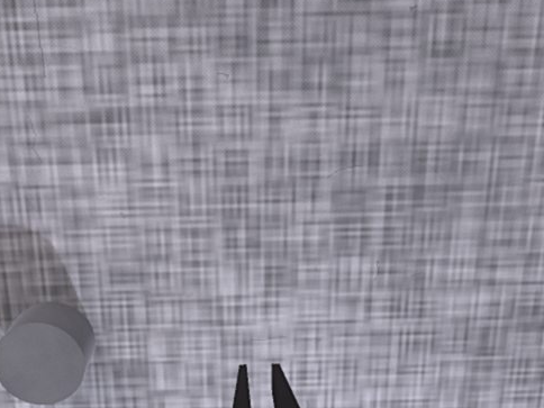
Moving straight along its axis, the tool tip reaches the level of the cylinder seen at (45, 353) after 12 centimeters.
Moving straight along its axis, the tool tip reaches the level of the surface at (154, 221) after 15 centimeters.
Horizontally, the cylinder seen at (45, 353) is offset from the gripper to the left.
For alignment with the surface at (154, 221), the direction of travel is left.
